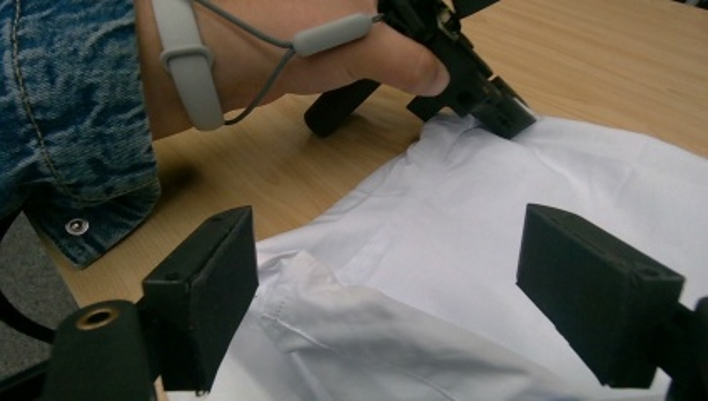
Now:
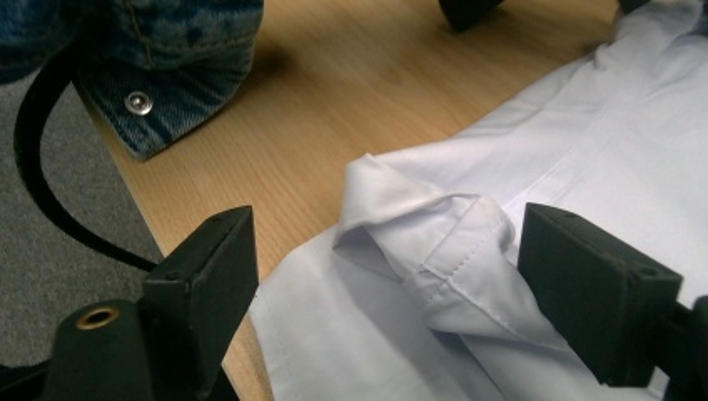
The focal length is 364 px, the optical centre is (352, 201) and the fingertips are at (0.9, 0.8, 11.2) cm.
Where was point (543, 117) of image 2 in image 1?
[368, 202]
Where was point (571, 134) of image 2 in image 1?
[386, 213]
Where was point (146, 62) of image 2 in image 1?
[78, 206]
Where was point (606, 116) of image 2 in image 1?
[412, 196]
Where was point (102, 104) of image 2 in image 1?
[48, 231]
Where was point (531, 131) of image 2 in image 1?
[358, 214]
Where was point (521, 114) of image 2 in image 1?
[355, 201]
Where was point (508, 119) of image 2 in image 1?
[345, 206]
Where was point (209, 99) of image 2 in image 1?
[132, 216]
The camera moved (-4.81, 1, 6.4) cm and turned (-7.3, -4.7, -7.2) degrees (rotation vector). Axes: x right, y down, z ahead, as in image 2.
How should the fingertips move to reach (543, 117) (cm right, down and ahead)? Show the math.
In image 1: (368, 202)
Lens distortion: small
Without the rotation = (368, 202) rotated by (7.3, 4.7, 7.2) degrees = (401, 159)
Parallax in x = 401 - 543 = -142 px
Pixels from centre = 401 - 352 = 49 px
Depth = (focal length * move right - pixels from centre * move ahead) / parallax = (364 * (-4.81) - 49 * 6.4) / (-142) = (-1750.84 - 313.6) / (-142) = -2064.44 / (-142) = 14.5 cm
Right of the camera = (x - centre x) * depth / focal length = (543 - 352) * 14.5 / 364 = 7.6 cm
Down from the camera = (y - centre y) * depth / focal length = (117 - 201) * 14.5 / 364 = -3.3 cm
Offset = (right, down, depth) - fingertips = (7.6, -3.3, 14.5) - (0.9, 0.8, 11.2) = (6.7, -4.1, 3.3) cm
Between the fingers? no
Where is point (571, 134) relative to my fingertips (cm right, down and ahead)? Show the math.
In image 1: (386, 213)
Lens distortion: small
Without the rotation = (386, 213) rotated by (7.3, 4.7, 7.2) degrees = (418, 173)
Parallax in x = 418 - 571 = -153 px
Pixels from centre = 418 - 352 = 66 px
Depth = (focal length * move right - pixels from centre * move ahead) / parallax = (364 * (-4.81) - 66 * 6.4) / (-153) = (-1750.84 - 422.4) / (-153) = -2173.24 / (-153) = 14.2 cm
Right of the camera: about 8.7 cm
Down from the camera: about -2.7 cm
Offset = (right, down, depth) - fingertips = (8.7, -2.7, 14.2) - (0.9, 0.8, 11.2) = (7.8, -3.5, 3.0) cm
Between the fingers? no
